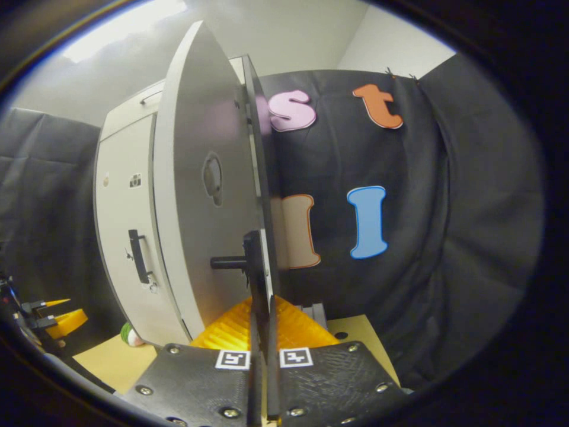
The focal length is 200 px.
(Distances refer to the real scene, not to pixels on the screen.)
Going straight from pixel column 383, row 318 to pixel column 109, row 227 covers 103.2 centimeters.
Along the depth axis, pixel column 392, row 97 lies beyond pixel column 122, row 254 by 18.7 centimeters.
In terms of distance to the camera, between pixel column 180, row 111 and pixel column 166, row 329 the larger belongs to pixel column 166, row 329.
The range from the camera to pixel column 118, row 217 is 33.9 centimeters.
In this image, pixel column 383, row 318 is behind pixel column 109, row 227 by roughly 27.0 centimeters.
